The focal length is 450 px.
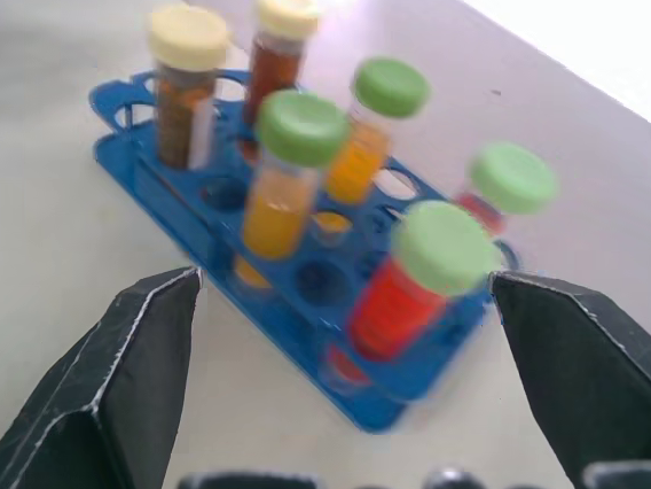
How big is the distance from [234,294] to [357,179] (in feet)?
0.303

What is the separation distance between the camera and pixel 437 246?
0.155m

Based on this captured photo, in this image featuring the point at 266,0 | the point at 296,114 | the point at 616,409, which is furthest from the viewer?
the point at 266,0

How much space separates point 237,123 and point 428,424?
199mm

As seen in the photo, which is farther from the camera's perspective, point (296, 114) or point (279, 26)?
point (279, 26)

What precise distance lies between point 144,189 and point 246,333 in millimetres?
101

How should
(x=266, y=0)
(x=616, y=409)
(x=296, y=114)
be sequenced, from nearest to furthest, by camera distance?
(x=616, y=409)
(x=296, y=114)
(x=266, y=0)

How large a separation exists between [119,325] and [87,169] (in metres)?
0.242

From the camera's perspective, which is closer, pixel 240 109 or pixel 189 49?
pixel 189 49

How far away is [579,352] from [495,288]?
0.030 metres

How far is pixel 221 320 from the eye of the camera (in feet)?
0.798

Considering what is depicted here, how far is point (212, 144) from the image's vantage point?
0.831 ft

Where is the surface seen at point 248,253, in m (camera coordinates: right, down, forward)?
(-0.038, 0.004, 0.219)

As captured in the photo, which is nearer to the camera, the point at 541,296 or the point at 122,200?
the point at 541,296

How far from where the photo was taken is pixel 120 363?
6.2 centimetres

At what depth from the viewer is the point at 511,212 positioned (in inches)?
7.79

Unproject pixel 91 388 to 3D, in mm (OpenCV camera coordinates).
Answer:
(-31, 19, 58)

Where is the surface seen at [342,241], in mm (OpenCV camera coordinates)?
(9, -2, 241)

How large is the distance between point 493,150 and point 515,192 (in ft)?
0.076

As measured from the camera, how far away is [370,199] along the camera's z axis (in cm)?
26.7

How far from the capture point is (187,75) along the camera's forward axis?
195 millimetres

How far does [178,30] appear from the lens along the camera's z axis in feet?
0.607

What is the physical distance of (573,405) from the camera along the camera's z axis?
7.6 cm
